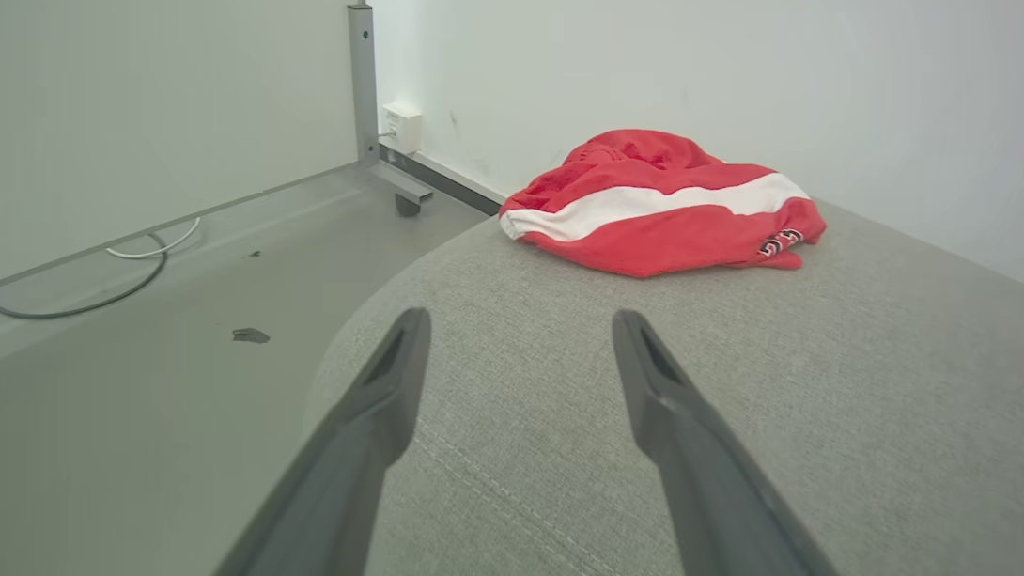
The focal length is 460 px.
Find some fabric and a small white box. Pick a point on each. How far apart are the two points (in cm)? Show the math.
Fabric: at (643, 209), depth ≈ 33.6 cm
Small white box: at (401, 117), depth ≈ 98.4 cm
Gap in the image plane ≈ 47.2 cm
Depth gap = 98.4 − 33.6 = 64.8 cm
Total distance = √(gap in the image plane² + depth gap²) = √(47.2² + 64.8²) = 80.2 cm
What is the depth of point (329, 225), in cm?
92.1
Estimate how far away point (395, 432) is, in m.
0.082
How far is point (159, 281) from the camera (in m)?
0.717
